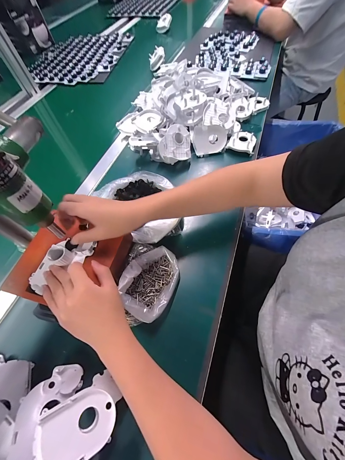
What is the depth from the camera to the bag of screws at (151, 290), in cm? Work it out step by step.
Edges: (170, 251), (129, 313)
Real size across the line of sight ~ 12.7 cm
Size in pixels = sqrt((170 - 129)**2 + (313 - 251)**2) = 74 px
Focal length ~ 200 px
Distance from the camera = focal length * real size / size in pixels = 200 * 12.7 / 74 = 34.3 cm
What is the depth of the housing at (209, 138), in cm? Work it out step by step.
Edges: (192, 140), (227, 140)
Real size across the line of sight ~ 8.9 cm
Size in pixels = 227 - 192 = 35 px
Distance from the camera = focal length * real size / size in pixels = 200 * 8.9 / 35 = 50.9 cm
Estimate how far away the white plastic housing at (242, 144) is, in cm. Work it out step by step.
Edges: (229, 138), (255, 144)
Real size across the line of sight ~ 6.9 cm
Size in pixels = sqrt((255 - 229)**2 + (144 - 138)**2) = 27 px
Distance from the camera = focal length * real size / size in pixels = 200 * 6.9 / 27 = 51.1 cm
